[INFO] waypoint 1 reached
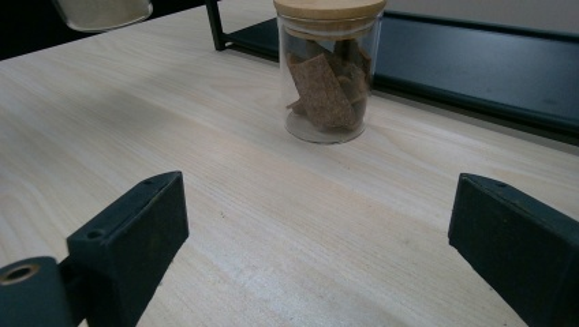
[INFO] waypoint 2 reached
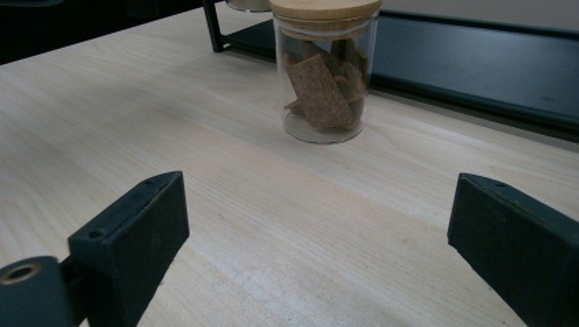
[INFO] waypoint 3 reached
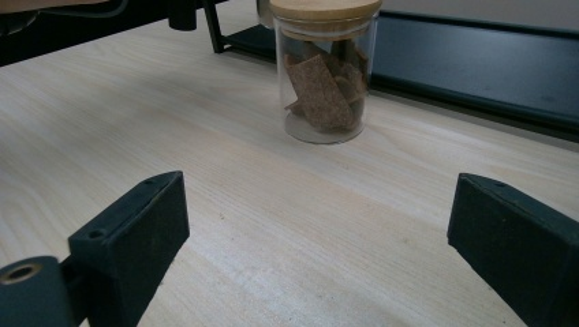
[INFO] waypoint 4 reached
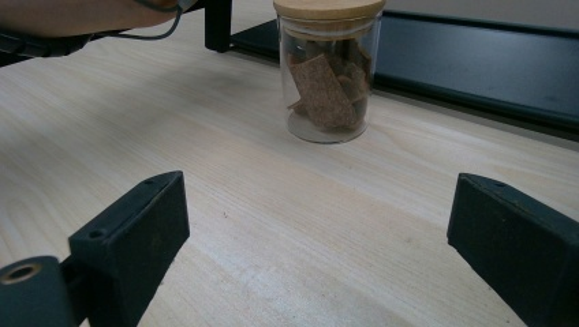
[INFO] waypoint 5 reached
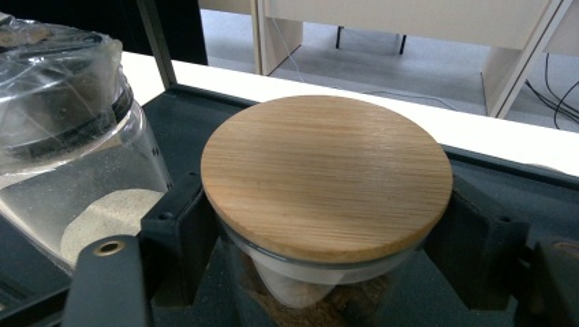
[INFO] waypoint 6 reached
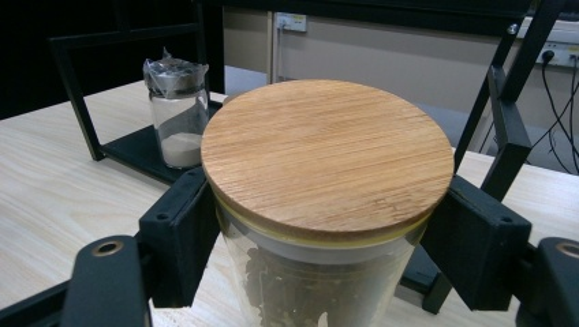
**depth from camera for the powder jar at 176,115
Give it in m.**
0.299 m or so.

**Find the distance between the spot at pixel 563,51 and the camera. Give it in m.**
Roughly 1.174 m from the viewpoint.

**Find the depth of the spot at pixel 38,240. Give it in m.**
The depth is 0.252 m.

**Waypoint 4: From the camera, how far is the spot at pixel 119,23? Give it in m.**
That's 0.234 m.

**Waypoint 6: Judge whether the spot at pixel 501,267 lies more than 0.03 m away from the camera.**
yes

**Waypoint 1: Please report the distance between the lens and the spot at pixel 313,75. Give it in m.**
About 0.182 m.

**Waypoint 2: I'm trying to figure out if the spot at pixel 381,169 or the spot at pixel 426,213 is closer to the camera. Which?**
I'd say the spot at pixel 426,213.

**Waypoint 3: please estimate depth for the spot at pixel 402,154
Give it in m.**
The spot at pixel 402,154 sits about 0.197 m away.

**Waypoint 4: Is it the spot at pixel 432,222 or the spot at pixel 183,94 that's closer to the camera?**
It looks like the spot at pixel 432,222 is nearer.

